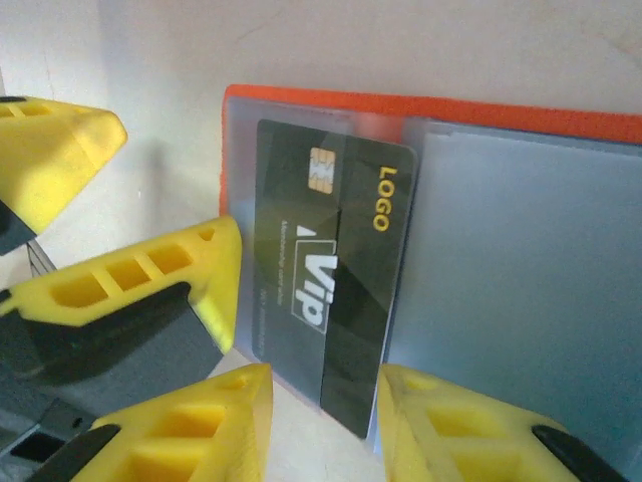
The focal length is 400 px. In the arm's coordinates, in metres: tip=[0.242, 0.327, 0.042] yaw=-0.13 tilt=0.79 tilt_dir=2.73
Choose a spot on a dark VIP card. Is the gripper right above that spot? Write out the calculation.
Dark VIP card: pixel (332, 292)
Where the gripper would land: (389, 342)
Offset right in the image ≈ -0.021 m
Offset up in the image ≈ 0.009 m
Image right, in the arm's axes = (cos(yaw), sin(yaw)) = (cos(-0.13), sin(-0.13)) = (0.992, -0.130)
Image up, in the arm's axes = (-sin(yaw), cos(yaw)) = (0.130, 0.992)
Move = offset right × image right + offset up × image up = -0.021 × (0.992, -0.130) + 0.009 × (0.130, 0.992) = (-0.020, 0.012) m
Target = tip + move = (0.242, 0.327) + (-0.020, 0.012) = (0.222, 0.339) m
Distance to move = √((-0.020)² + 0.012²) = 0.023 m
Lined up (within 0.02 m)? 0.023 ≥ 0.02, so no
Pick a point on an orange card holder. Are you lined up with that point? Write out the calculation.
Orange card holder: pixel (332, 105)
Where the gripper would land: (389, 342)
Offset right in the image ≈ -0.025 m
Offset up in the image ≈ 0.064 m
Image right, in the arm's axes = (cos(yaw), sin(yaw)) = (cos(-0.13), sin(-0.13)) = (0.992, -0.130)
Image up, in the arm's axes = (-sin(yaw), cos(yaw)) = (0.130, 0.992)
Move = offset right × image right + offset up × image up = -0.025 × (0.992, -0.130) + 0.064 × (0.130, 0.992) = (-0.016, 0.067) m
Target = tip + move = (0.242, 0.327) + (-0.016, 0.067) = (0.226, 0.394) m
Distance to move = √((-0.016)² + 0.067²) = 0.069 m
Lined up (within 0.02 m)? 0.069 ≥ 0.02, so no
